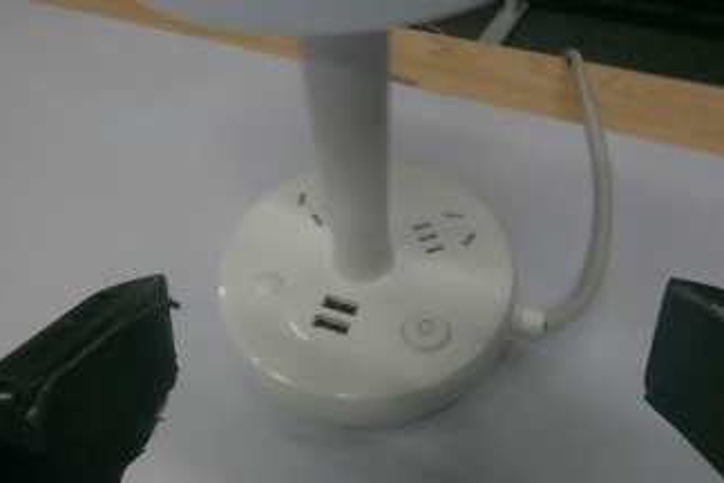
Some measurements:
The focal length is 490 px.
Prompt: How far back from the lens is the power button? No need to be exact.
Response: 171 millimetres.

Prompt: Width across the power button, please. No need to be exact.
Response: 16 millimetres.

